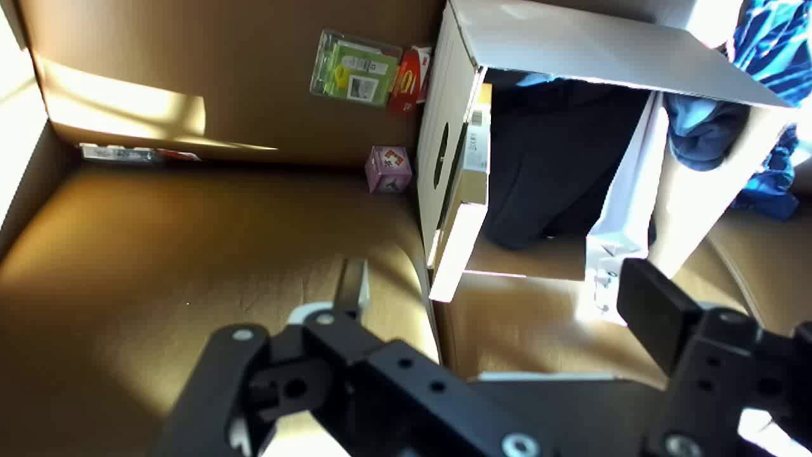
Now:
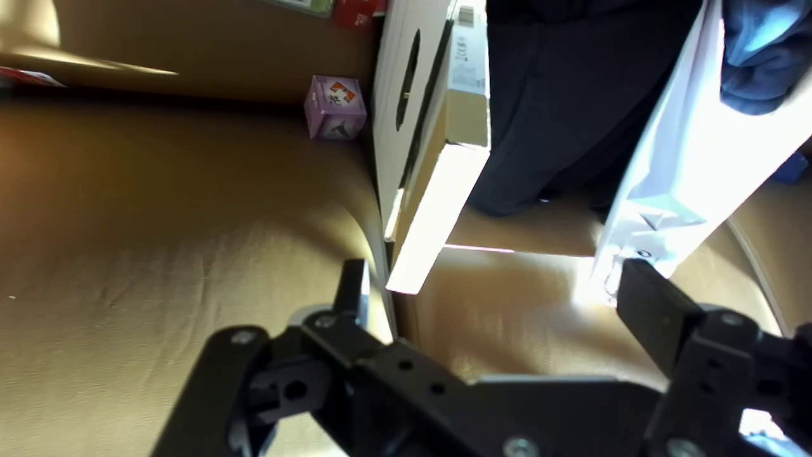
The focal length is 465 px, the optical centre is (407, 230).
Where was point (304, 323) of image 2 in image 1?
on the gripper
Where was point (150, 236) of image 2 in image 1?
[264, 265]
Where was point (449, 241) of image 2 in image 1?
[472, 267]
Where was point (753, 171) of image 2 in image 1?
[704, 213]
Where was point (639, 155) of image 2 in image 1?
[601, 204]
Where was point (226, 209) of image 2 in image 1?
[313, 246]
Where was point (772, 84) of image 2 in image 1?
[709, 149]
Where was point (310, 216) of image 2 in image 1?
[372, 250]
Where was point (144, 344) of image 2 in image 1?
hidden
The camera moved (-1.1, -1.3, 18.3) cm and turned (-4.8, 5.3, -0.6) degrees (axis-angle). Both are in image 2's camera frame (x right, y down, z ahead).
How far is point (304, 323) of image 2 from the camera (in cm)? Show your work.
Same point in image 1: it moves with the camera, so can't triangulate
Estimated depth ≈ 11.4 cm
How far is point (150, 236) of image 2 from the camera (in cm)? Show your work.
Same point in image 1: (264, 265)
Lens distortion: small
Corrected for the turn = (264, 265) rotated by (4.8, -5.3, 0.6) degrees = (216, 225)
Disparity in x = 216 - 150 = 66 px
Pixels from centre = 216 - 407 = -191 px
Depth = (focal length × move right - pixels from centre × move ahead) / disparity = (465 × (-1.1) - (-191) × 18.3) / 66 = (-511.5 - (-3495.3)) / 66 = 2983.8 / 66 = 45.2 cm
